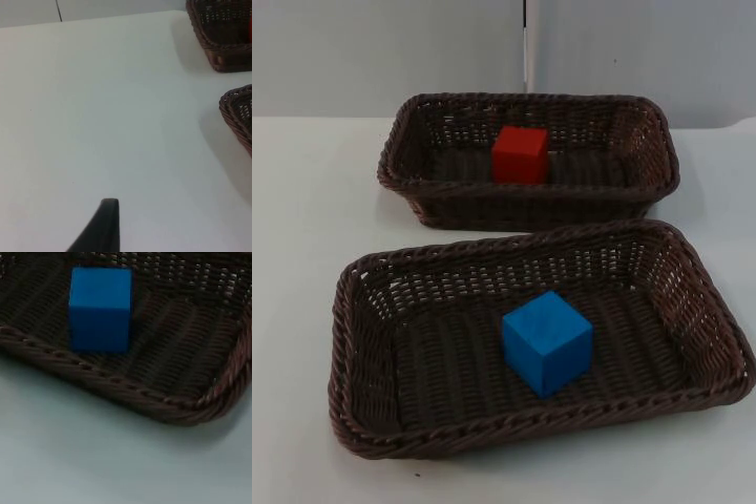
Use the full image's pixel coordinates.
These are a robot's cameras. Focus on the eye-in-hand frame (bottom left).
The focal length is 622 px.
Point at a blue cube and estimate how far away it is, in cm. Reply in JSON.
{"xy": [100, 309], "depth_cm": 49.0}
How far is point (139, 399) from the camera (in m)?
0.433
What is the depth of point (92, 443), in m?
0.479
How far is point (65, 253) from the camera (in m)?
0.612
